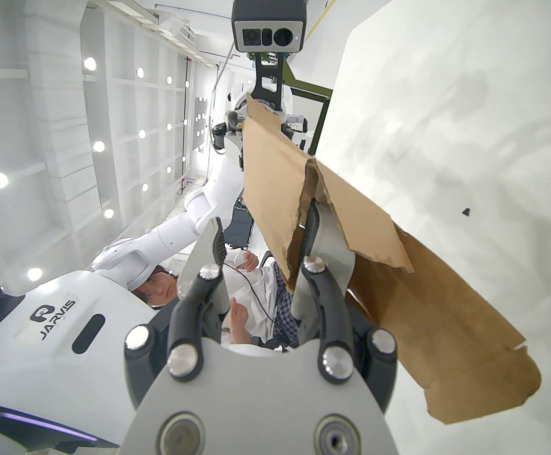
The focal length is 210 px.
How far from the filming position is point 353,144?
0.431 meters

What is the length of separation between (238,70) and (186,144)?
273.1 cm

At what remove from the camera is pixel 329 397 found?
0.158ft

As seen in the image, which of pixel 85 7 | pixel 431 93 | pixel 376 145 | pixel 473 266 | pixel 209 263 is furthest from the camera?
pixel 85 7

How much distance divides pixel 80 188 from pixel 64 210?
0.495 m

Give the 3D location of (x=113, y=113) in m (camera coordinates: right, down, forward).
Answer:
(-3.264, -2.059, 3.975)

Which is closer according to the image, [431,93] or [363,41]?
[431,93]

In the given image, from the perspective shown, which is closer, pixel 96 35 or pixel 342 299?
pixel 342 299

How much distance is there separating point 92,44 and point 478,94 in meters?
5.563

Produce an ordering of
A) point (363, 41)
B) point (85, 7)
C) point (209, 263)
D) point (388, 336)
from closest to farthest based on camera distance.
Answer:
1. point (388, 336)
2. point (209, 263)
3. point (363, 41)
4. point (85, 7)

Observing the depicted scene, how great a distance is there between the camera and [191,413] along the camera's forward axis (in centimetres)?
4.5

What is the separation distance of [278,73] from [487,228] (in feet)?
0.887

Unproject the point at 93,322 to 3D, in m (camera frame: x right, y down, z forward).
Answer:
(-0.306, 0.185, 0.321)

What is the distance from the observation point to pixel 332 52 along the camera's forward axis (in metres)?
2.192

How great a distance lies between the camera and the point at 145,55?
4368 millimetres

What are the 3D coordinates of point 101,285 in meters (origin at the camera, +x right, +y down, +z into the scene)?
(-0.338, 0.141, 0.380)

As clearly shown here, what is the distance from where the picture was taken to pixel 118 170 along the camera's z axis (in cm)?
440.7

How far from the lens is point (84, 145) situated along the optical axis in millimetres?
3692

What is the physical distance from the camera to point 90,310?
32.7cm

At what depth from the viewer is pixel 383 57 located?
0.353 meters

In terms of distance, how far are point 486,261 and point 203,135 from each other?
7225 millimetres

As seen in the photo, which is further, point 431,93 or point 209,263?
point 431,93

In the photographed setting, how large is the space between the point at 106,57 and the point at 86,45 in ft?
1.216
